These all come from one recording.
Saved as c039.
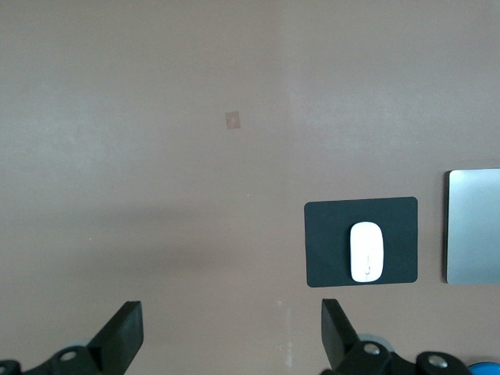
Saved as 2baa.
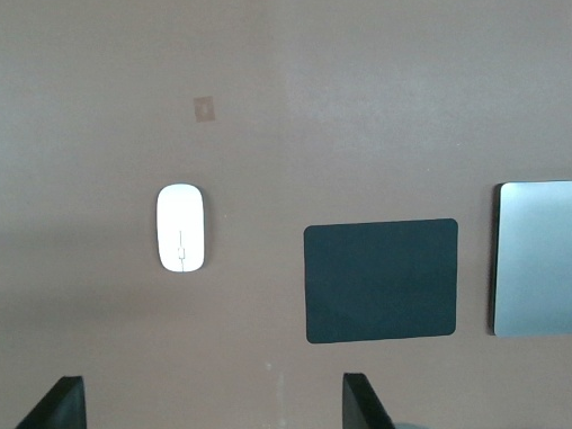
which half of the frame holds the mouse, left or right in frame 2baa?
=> left
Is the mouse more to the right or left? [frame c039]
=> right
